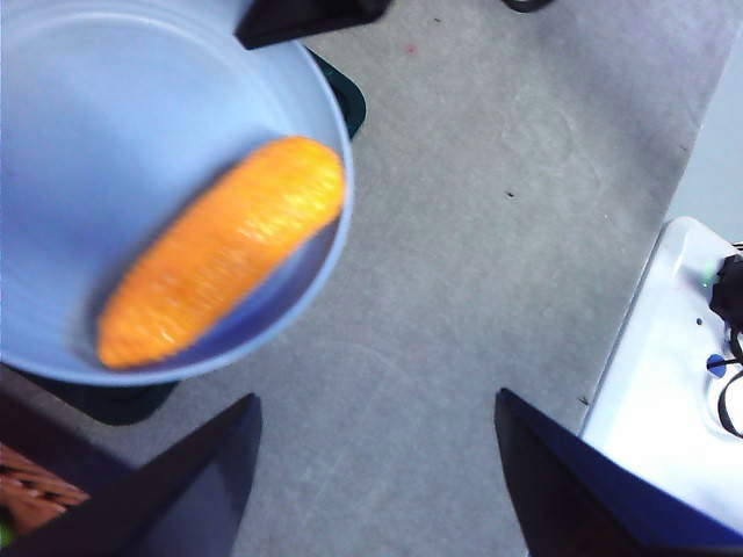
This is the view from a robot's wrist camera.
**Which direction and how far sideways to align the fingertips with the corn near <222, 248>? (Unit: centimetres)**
left by 7.2 centimetres

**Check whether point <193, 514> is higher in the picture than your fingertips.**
no

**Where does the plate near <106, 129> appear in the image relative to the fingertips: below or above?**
above

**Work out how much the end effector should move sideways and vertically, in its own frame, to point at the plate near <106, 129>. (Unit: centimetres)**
left by 12.3 centimetres, up by 5.1 centimetres

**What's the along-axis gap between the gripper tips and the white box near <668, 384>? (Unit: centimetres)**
approx. 25.0 centimetres

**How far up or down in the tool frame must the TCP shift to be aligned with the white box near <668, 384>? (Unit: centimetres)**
down by 14.9 centimetres

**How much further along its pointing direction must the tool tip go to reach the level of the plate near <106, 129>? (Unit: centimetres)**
approx. 14.0 centimetres

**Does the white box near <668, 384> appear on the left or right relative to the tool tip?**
right

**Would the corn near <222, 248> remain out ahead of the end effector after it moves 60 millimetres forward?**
yes

